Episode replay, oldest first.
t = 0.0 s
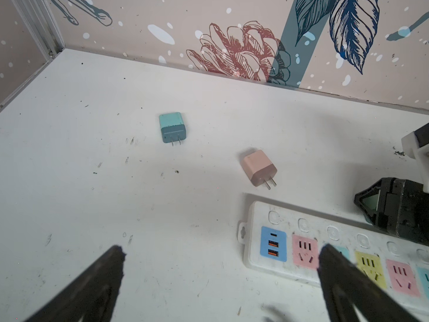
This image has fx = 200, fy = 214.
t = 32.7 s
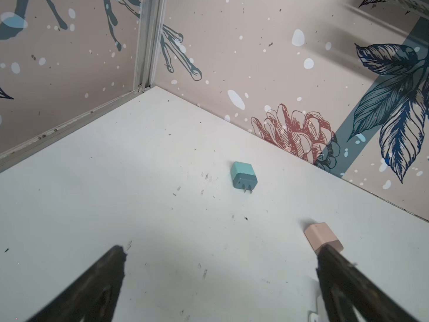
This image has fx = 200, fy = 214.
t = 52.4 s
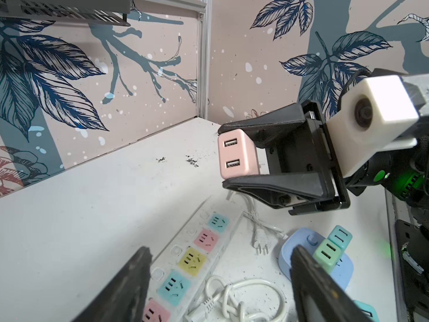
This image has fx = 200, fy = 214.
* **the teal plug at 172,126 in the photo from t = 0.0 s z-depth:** 34.4 cm
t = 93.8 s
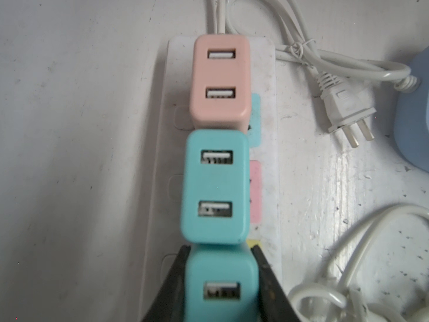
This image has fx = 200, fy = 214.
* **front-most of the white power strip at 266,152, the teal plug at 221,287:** the teal plug
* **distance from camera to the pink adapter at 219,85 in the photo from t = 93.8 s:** 8.3 cm
